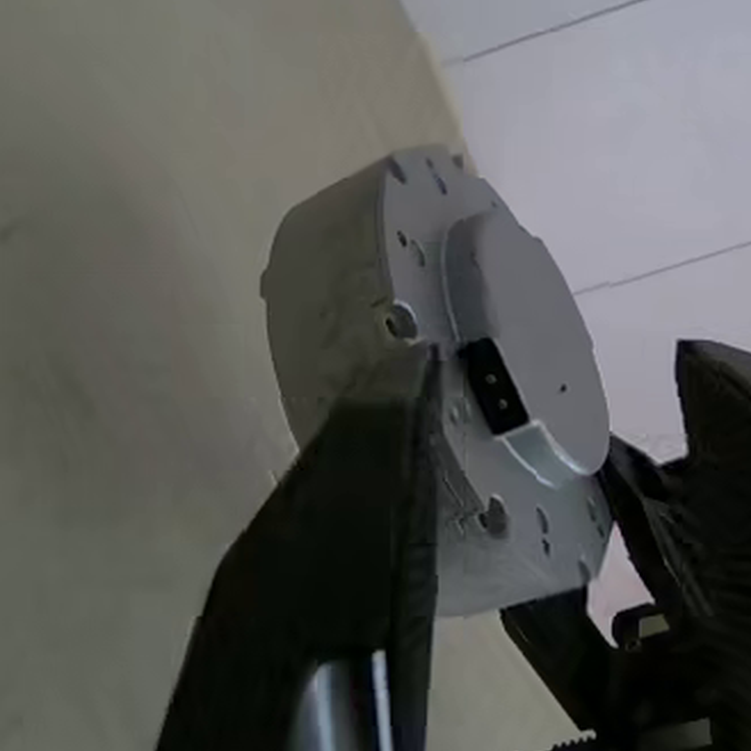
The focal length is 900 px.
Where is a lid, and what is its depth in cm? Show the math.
Pixel: (503, 373)
Endpoints: (340, 180), (549, 597)
Size in pixels = sqrt((549 - 340)^2 + (597 - 180)^2) = 466 px
True size: about 8.4 cm
Depth = focal length * true size / size in pixels = 900 * 8.4 / 466 = 16.2 cm
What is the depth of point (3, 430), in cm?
19.0
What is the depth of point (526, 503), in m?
0.158
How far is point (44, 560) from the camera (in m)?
0.188
